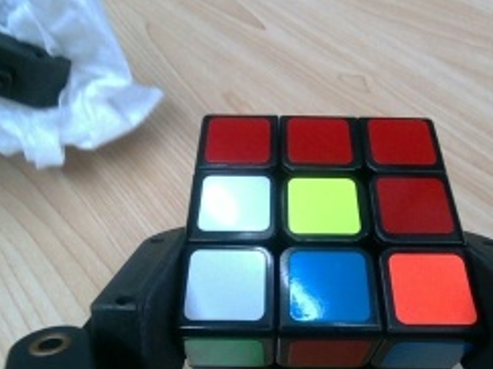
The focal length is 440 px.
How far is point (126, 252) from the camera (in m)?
0.182
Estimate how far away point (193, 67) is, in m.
0.251
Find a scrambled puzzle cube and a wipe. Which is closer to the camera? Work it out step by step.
Scrambled puzzle cube: at (329, 321), depth: about 7.0 cm
Wipe: at (59, 23), depth: about 16.2 cm
Comparison: 7.0 < 16.2
Closer: scrambled puzzle cube
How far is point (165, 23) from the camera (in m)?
0.278
